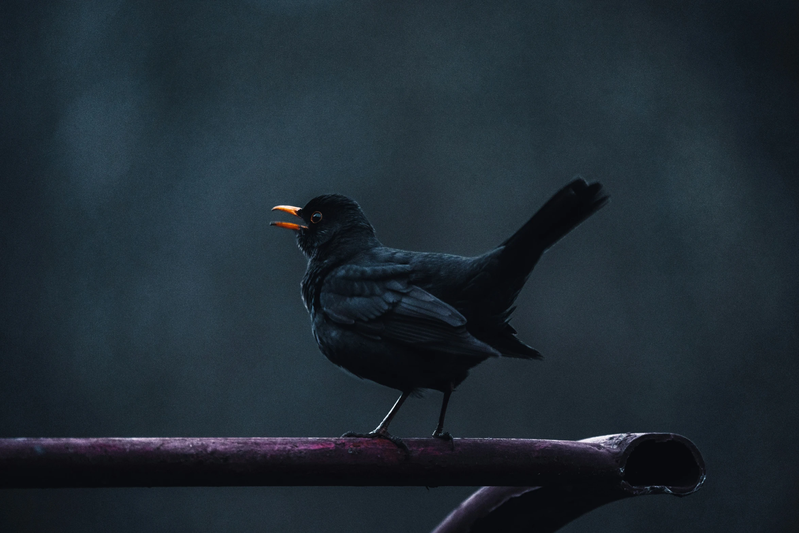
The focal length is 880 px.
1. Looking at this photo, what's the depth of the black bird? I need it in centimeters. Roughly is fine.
Roughly 52 centimeters.
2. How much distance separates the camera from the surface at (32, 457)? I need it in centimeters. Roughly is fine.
Roughly 36 centimeters.
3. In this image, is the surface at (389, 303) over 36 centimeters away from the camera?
Yes.
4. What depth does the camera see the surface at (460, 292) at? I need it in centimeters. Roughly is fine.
Roughly 51 centimeters.
